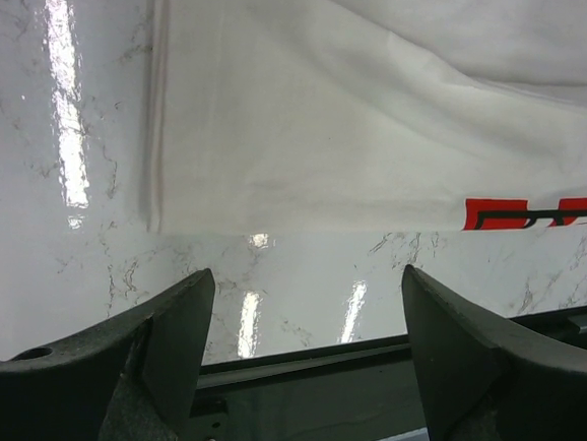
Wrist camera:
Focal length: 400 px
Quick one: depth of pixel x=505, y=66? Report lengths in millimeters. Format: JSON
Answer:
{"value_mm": 261}
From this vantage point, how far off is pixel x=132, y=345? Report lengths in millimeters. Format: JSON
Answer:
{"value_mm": 82}
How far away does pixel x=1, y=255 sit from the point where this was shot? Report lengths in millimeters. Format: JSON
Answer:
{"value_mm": 215}
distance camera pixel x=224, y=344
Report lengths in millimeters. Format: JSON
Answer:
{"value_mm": 296}
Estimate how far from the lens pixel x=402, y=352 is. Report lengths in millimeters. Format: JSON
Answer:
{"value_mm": 375}
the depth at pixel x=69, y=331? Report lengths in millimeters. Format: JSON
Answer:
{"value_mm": 249}
